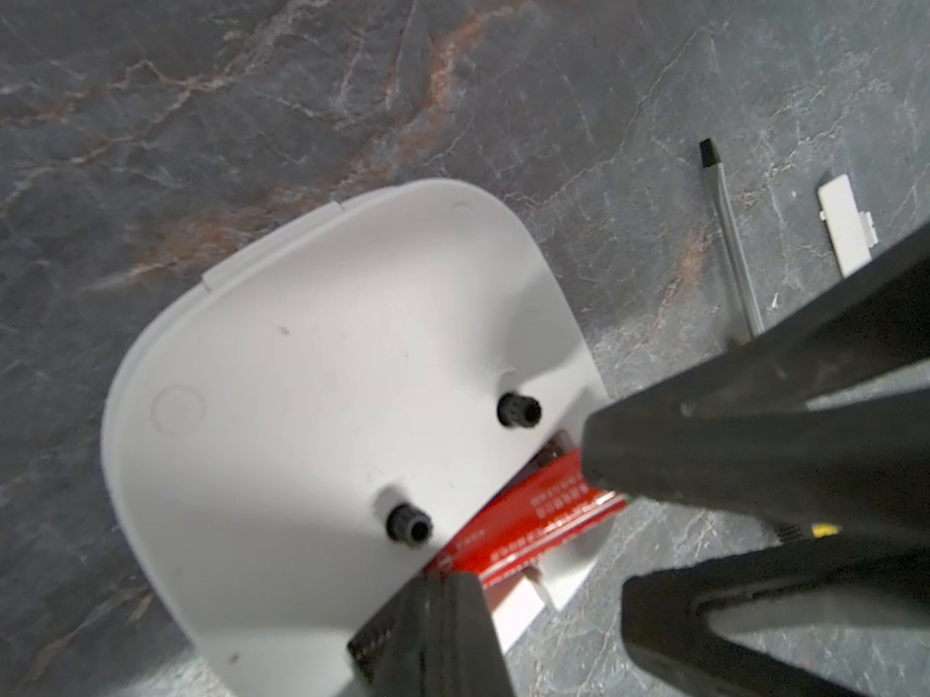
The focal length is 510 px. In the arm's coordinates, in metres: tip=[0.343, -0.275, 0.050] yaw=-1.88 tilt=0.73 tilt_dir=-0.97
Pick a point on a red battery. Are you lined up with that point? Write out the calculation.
Red battery: pixel (552, 506)
Going straight down, the gripper lands at: (364, 547)
Offset right in the image ≈ 0.025 m
Offset up in the image ≈ 0.015 m
Image right, in the arm's axes = (cos(yaw), sin(yaw)) = (cos(-1.88), sin(-1.88)) = (-0.304, -0.953)
Image up, in the arm's axes = (-sin(yaw), cos(yaw)) = (0.953, -0.304)
Move = offset right × image right + offset up × image up = 0.025 × (-0.304, -0.953) + 0.015 × (0.953, -0.304) = (0.007, -0.028) m
Target = tip + move = (0.343, -0.275) + (0.007, -0.028) = (0.350, -0.303) m
Distance to move = √(0.007² + (-0.028)²) = 0.029 m
Lined up (within 0.02 m)? 0.029 ≥ 0.02, so no
